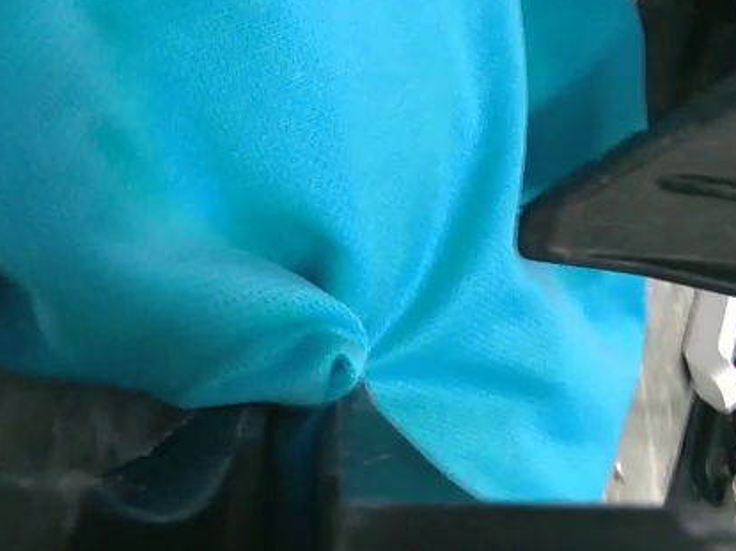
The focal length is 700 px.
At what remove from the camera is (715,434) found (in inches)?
16.78

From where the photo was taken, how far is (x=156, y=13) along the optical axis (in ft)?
0.35

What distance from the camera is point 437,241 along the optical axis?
151 mm

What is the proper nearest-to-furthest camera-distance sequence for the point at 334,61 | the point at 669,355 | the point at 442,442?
the point at 334,61 < the point at 442,442 < the point at 669,355

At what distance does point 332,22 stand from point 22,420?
0.09 meters

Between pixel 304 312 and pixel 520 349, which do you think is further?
pixel 520 349

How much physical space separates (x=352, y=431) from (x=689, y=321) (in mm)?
373

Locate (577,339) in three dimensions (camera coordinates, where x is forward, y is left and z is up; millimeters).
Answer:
(184, -54, -17)

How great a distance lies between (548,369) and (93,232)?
0.387 ft

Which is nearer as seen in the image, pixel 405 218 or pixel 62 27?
pixel 62 27

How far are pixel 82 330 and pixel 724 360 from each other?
1.269ft

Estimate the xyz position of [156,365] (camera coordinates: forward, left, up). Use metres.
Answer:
(0.104, 0.032, -0.014)

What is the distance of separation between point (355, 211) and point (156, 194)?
3.8 centimetres

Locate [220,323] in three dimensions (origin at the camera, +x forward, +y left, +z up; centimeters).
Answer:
(10.1, 2.2, -0.7)

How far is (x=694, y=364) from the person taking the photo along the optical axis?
1.319 feet

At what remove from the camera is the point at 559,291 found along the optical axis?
0.600 feet

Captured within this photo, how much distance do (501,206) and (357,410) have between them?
0.235 ft

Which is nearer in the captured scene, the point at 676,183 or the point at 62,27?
the point at 62,27

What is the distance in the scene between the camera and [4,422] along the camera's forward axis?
10.9 centimetres

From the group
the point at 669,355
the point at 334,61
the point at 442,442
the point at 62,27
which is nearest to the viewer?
the point at 62,27

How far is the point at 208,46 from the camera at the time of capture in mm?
111

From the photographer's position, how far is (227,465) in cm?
8.3

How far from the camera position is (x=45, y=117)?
9.4 centimetres
